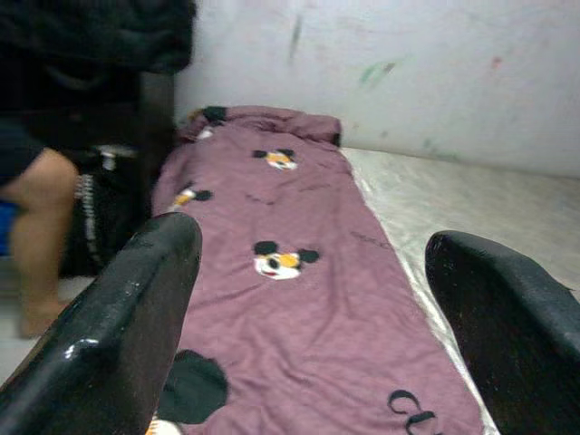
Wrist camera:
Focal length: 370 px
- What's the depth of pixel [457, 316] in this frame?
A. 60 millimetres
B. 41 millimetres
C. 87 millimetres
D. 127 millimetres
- C
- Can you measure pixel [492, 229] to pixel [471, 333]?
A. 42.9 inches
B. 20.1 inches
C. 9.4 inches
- A
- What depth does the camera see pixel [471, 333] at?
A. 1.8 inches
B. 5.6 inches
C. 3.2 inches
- C
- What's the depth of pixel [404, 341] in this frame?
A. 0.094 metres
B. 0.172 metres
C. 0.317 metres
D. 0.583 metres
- D
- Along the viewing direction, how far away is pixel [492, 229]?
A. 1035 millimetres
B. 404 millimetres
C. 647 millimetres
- A
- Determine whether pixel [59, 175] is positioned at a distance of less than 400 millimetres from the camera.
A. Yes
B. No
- B
